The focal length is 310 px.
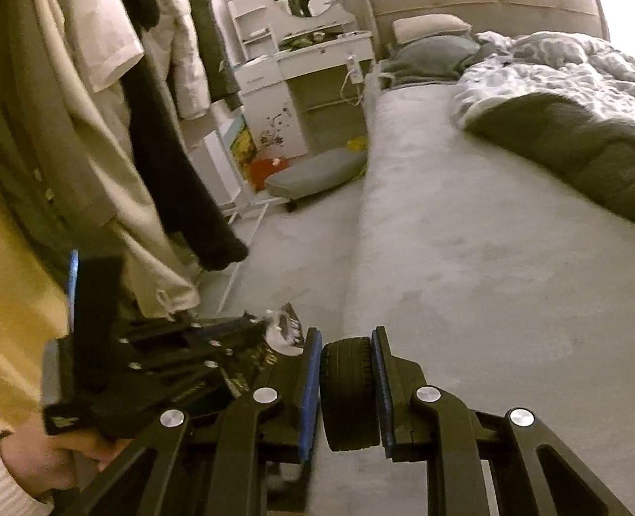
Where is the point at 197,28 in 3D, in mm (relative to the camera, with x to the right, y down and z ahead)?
(-406, -723, 738)

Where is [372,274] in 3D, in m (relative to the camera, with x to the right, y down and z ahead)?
(0.057, 0.018, 0.322)

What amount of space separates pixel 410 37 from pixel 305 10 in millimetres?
738

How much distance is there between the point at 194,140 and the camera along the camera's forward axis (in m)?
1.115

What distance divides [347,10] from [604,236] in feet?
5.836

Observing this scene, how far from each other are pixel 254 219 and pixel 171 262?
31.29 inches

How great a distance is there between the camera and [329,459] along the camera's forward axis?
0.195 metres

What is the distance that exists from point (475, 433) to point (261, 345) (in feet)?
0.686

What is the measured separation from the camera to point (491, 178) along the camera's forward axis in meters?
0.371

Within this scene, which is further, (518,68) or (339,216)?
(339,216)

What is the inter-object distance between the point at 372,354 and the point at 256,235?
1255 millimetres

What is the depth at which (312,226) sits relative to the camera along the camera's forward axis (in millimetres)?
1242

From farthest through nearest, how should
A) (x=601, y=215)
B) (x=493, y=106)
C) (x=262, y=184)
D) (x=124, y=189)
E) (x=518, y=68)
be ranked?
(x=262, y=184)
(x=518, y=68)
(x=124, y=189)
(x=493, y=106)
(x=601, y=215)

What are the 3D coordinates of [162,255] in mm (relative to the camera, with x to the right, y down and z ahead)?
(-325, -4, 592)

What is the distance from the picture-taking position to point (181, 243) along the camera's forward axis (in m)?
0.705

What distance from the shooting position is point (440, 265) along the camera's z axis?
286 mm

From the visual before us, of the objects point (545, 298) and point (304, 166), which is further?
point (304, 166)

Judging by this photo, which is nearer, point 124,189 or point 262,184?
point 124,189

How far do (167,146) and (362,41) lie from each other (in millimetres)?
1221

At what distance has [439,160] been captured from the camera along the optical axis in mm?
452

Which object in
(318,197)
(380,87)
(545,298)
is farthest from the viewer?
(318,197)

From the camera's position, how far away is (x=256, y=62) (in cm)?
138.4

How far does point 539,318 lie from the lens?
201 millimetres
